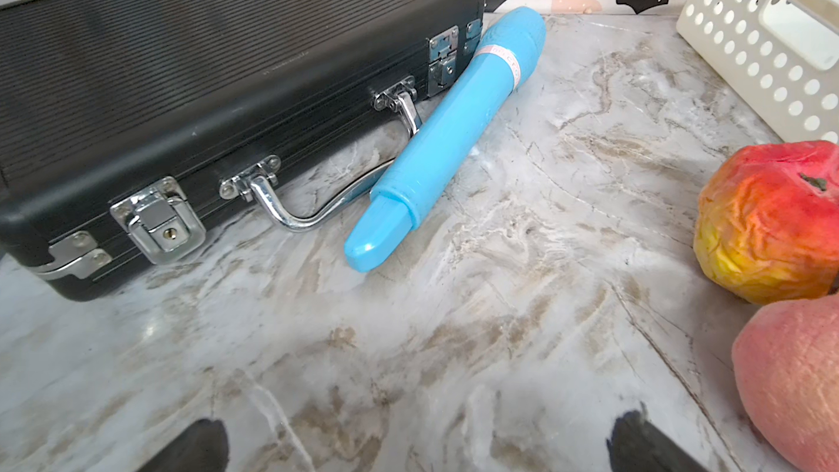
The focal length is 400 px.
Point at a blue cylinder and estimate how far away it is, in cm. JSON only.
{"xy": [406, 193], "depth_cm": 20.3}
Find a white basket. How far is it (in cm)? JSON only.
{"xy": [833, 14], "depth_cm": 22.4}
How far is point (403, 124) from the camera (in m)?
0.277
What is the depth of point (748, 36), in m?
0.289
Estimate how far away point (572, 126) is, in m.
0.282
